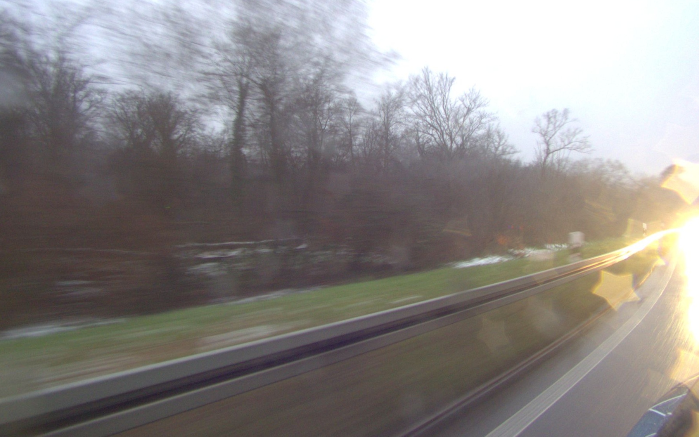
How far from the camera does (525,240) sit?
23.9 meters

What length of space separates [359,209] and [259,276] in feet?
12.5

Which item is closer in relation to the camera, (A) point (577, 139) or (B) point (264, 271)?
(B) point (264, 271)

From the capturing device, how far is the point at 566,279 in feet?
20.9

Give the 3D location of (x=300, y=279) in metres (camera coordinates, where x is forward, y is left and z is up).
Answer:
(10.66, 1.36, -1.63)

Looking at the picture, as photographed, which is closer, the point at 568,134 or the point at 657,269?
the point at 657,269

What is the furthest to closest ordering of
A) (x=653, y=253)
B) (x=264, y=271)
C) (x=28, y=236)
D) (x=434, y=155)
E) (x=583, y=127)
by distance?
(x=583, y=127), (x=434, y=155), (x=653, y=253), (x=264, y=271), (x=28, y=236)

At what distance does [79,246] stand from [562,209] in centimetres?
3402

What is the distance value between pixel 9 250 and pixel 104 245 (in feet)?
7.85

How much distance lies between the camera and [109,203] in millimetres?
8800

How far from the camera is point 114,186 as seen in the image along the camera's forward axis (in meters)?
8.66

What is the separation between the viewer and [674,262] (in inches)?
508

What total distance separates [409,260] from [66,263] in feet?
35.4

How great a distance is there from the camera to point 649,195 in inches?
2909

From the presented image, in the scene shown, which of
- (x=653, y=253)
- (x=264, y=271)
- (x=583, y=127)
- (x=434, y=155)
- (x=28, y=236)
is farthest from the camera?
(x=583, y=127)

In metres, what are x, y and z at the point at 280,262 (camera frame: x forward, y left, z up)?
(11.72, 2.10, -1.28)

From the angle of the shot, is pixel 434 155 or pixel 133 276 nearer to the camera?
pixel 133 276

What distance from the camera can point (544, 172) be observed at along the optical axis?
127ft

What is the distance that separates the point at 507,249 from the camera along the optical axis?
69.2ft

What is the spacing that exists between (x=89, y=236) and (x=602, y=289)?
32.8 ft

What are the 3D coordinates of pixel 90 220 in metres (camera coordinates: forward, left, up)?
(8.08, 5.41, -0.05)

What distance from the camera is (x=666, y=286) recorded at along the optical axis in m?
8.62

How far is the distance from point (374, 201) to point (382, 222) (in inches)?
38.9
